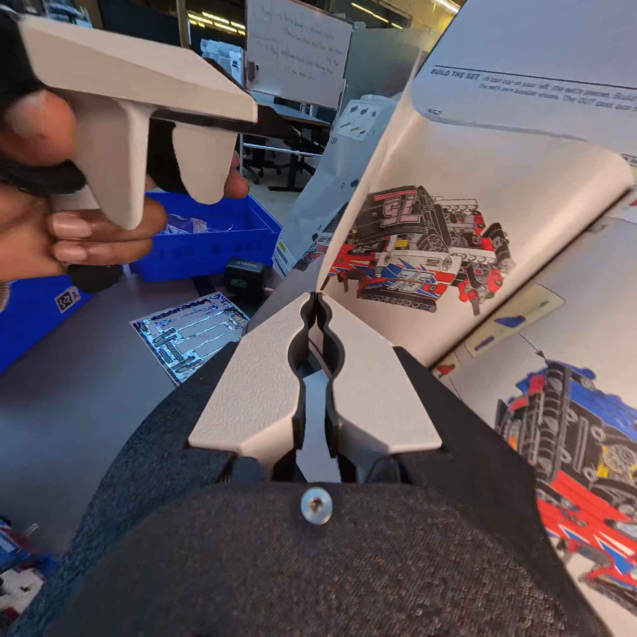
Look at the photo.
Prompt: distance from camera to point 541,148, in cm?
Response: About 14.2cm

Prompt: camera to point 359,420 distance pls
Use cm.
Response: About 6.9cm

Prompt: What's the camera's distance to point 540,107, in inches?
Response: About 6.7in

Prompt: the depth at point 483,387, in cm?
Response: About 15.3cm

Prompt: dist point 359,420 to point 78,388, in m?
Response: About 0.420m

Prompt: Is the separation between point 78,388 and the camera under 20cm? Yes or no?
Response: No

